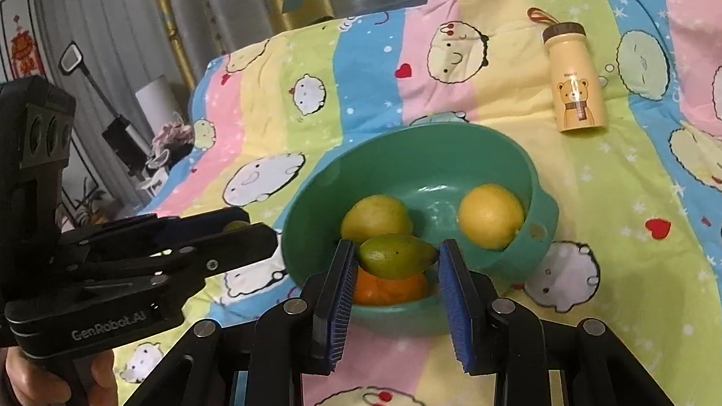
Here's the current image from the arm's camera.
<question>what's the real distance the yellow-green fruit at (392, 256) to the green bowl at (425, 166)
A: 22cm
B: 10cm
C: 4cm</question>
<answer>A</answer>
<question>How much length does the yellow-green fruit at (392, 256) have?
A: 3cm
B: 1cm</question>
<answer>A</answer>
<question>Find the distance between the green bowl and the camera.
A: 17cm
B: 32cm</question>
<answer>B</answer>
